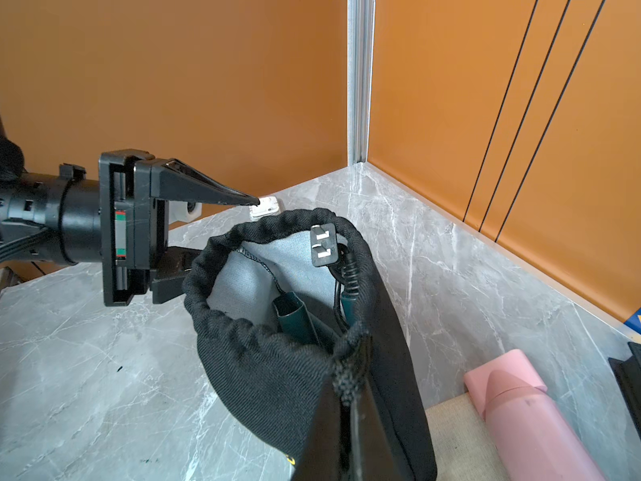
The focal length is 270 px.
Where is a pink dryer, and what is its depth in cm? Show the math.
Location: (527, 420)
Endpoints: (497, 451), (559, 411)
Span in the image = sqrt((559 - 497)^2 + (451 - 411)^2) = 74 px
Physical span: about 6.4 cm
Distance = focal length * physical span / span in the image = 270 * 6.4 / 74 = 23.4 cm
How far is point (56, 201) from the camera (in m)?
0.169
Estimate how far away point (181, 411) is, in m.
0.294
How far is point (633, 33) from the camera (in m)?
0.291
